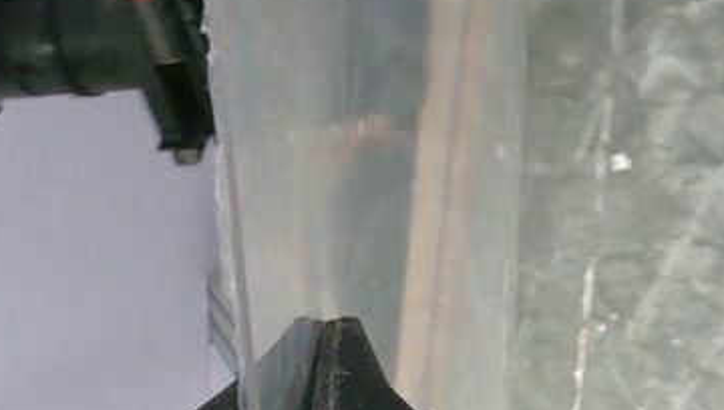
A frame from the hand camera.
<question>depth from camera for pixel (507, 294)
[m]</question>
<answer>About 0.363 m</answer>
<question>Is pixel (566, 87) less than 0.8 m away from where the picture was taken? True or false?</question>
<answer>True</answer>
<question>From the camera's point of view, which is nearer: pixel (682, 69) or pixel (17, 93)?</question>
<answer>Pixel (682, 69)</answer>
